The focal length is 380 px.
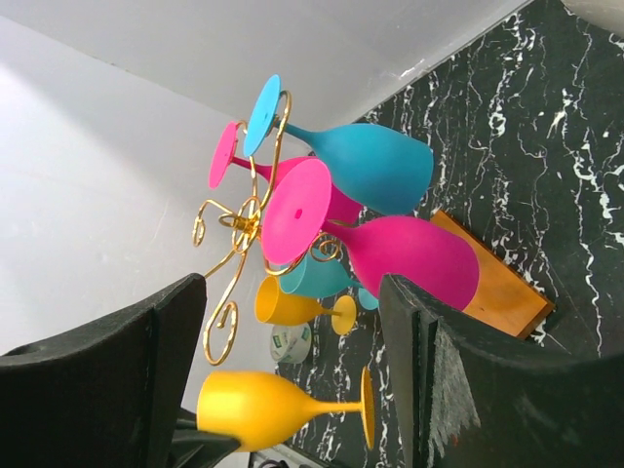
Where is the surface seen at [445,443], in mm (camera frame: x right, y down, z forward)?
(29, 45, 83)

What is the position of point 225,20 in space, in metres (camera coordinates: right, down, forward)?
(-0.163, -0.405, 0.711)

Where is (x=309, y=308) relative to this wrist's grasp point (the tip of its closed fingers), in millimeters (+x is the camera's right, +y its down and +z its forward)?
(3, 106, 516)

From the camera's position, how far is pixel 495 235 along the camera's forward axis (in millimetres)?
497

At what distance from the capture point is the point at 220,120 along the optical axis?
96.5 cm

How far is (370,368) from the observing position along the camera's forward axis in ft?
2.06

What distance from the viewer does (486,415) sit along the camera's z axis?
65 millimetres

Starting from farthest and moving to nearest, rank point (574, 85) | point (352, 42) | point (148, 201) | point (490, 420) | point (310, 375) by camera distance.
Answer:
1. point (148, 201)
2. point (310, 375)
3. point (352, 42)
4. point (574, 85)
5. point (490, 420)

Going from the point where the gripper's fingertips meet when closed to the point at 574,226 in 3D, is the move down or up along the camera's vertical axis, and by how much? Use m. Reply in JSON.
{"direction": "up", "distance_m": 0.029}

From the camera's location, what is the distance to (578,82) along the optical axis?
456mm

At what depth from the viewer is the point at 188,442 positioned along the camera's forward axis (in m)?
0.36

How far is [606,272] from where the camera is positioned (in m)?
0.38

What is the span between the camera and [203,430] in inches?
14.57

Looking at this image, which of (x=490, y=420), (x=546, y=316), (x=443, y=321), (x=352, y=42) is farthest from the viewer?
(x=352, y=42)

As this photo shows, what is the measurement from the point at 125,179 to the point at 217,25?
37.0cm

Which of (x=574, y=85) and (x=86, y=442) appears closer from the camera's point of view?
(x=86, y=442)

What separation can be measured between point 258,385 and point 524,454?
35.1 centimetres

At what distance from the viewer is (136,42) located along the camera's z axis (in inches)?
30.82

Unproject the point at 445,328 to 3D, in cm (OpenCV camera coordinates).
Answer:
(3.1, 2.1, 8.8)

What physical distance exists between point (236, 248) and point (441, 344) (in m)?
0.30

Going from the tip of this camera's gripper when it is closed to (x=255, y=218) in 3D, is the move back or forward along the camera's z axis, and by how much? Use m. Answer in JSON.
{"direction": "forward", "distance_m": 0.206}

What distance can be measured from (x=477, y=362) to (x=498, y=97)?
1.923ft

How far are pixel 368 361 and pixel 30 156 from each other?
74.4cm

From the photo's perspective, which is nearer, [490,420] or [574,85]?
[490,420]

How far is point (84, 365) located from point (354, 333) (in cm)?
64.9

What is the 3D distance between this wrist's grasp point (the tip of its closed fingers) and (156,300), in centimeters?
5.5

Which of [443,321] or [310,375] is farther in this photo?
[310,375]
